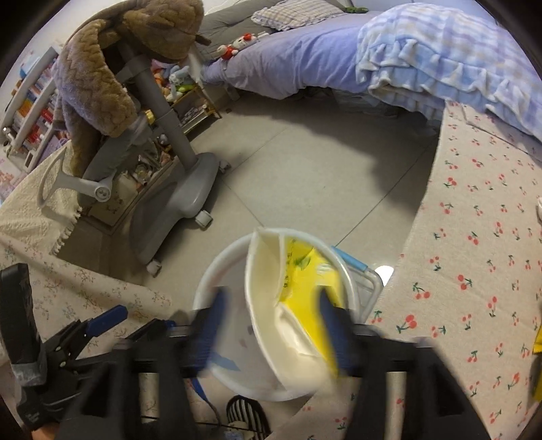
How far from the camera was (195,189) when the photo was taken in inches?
30.00

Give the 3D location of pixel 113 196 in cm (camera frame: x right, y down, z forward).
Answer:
(-114.1, -29.8, 115.7)

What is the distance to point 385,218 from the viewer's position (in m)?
0.493

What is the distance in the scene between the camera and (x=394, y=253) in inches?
17.49

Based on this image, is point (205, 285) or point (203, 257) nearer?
point (205, 285)

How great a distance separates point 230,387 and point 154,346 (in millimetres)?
147

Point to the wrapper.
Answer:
(288, 304)

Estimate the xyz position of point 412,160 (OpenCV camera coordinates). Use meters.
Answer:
(0.445, -0.249, 0.523)

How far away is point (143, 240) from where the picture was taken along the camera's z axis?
30.32 inches

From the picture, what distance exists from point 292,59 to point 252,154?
1.505 feet

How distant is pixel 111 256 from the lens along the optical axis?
1.136 m

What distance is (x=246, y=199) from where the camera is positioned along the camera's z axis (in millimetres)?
748

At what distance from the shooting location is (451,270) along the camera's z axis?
0.130 metres

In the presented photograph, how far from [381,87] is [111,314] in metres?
0.605

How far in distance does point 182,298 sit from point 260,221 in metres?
0.384

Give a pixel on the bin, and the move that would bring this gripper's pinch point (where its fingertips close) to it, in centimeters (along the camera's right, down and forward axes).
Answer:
[216,267], offset (-6.9, -0.2, 11.6)

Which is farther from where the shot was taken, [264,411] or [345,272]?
[264,411]

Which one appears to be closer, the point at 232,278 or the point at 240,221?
the point at 232,278

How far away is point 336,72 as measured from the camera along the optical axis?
43.8 centimetres
